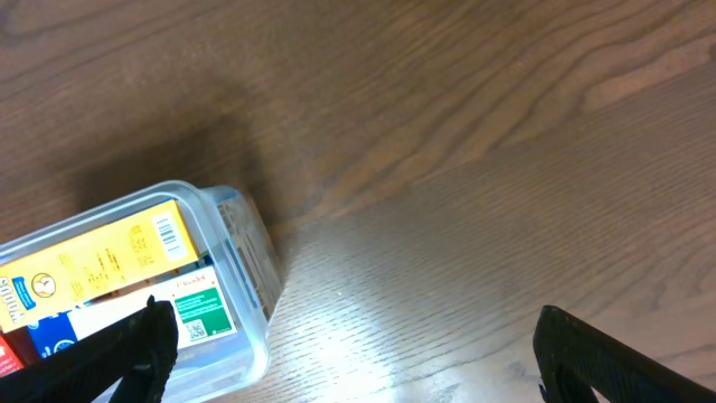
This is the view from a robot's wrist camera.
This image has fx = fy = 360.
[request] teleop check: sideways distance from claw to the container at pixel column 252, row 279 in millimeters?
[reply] left 69 mm
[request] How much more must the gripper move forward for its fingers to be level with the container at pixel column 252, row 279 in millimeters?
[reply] approx. 127 mm
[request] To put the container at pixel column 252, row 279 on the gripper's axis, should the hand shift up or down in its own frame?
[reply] down
